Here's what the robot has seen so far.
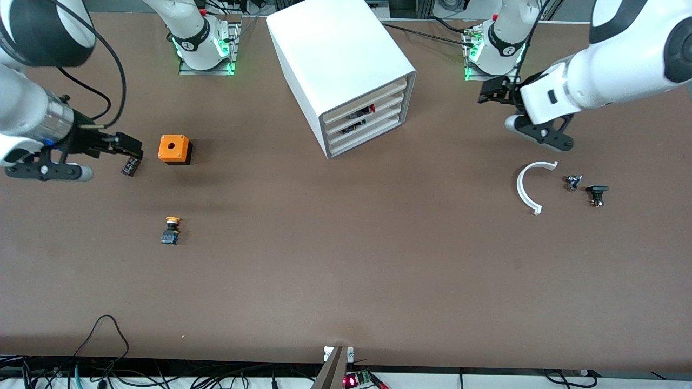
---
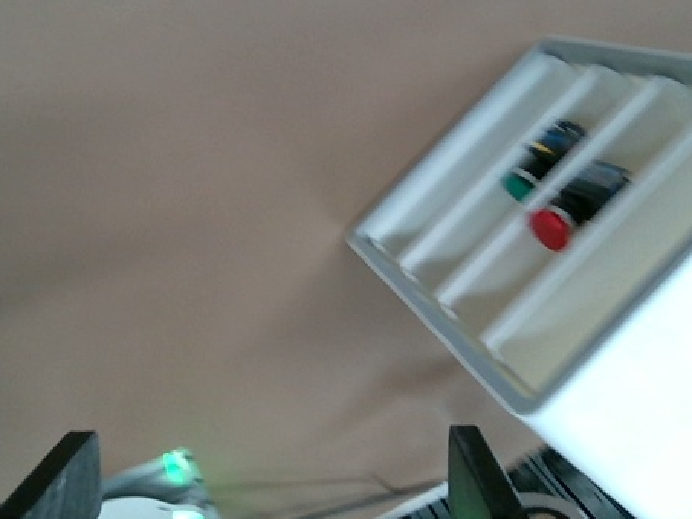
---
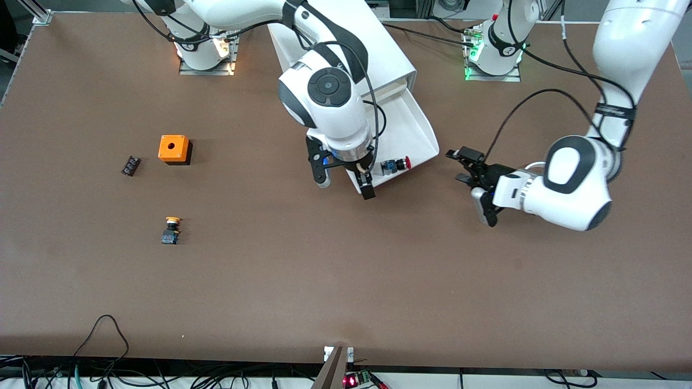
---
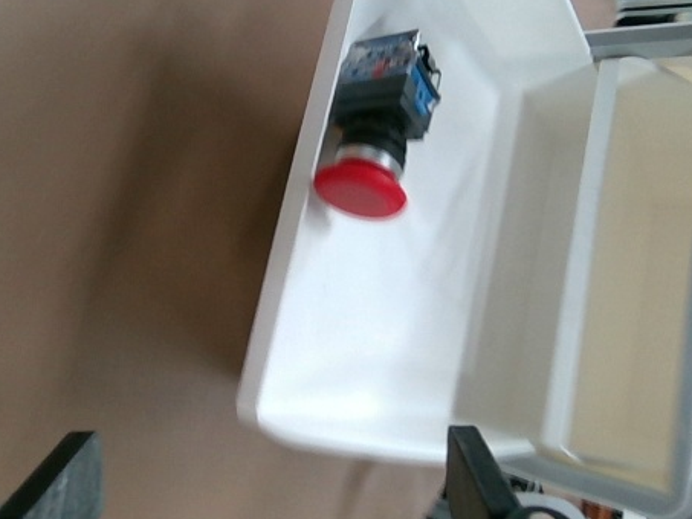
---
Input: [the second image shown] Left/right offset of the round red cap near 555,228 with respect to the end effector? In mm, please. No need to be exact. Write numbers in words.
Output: right: one hundred ninety millimetres
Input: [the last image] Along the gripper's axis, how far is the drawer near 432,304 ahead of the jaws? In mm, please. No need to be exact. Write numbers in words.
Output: two hundred millimetres
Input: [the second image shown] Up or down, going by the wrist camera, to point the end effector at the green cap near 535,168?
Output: up
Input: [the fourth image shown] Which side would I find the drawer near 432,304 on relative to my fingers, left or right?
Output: right
